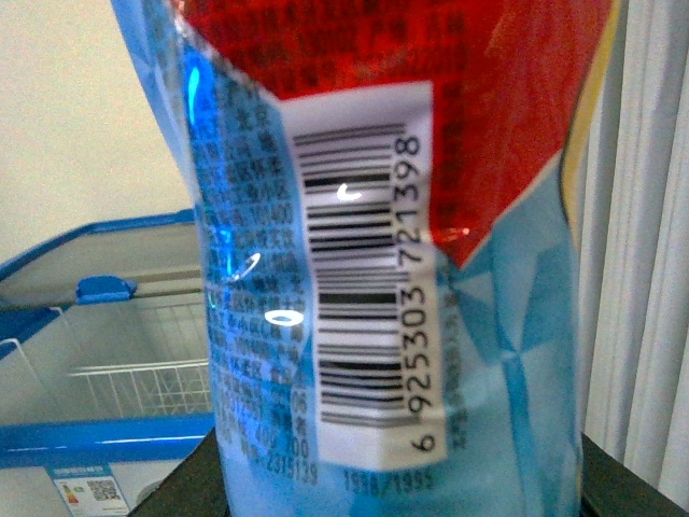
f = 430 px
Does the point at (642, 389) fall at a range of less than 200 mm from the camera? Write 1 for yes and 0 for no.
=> 0
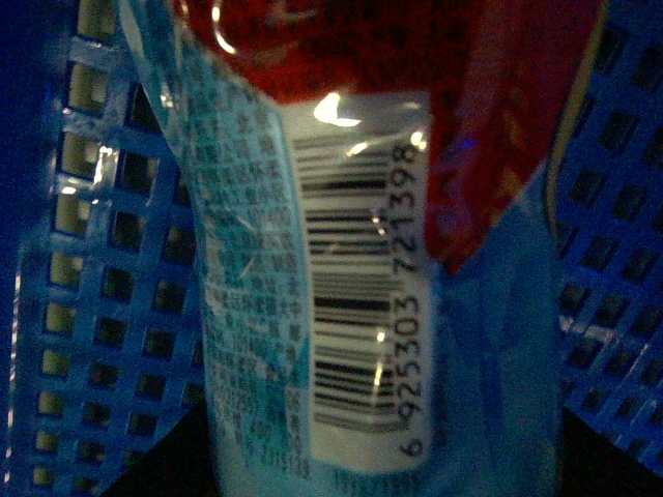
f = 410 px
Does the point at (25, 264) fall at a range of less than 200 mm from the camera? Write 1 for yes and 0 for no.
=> 1
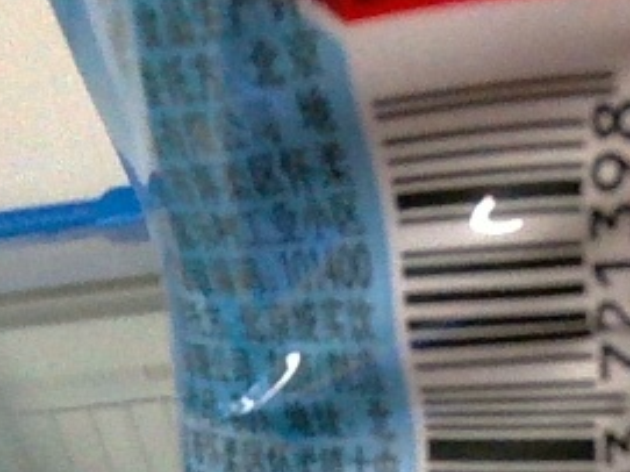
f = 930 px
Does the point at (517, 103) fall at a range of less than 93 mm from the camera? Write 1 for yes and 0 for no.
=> 1
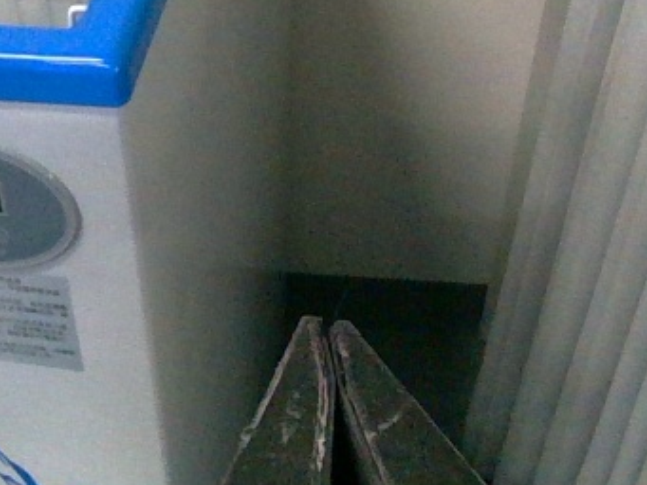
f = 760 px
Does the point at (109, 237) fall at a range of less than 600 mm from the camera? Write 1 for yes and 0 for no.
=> 1
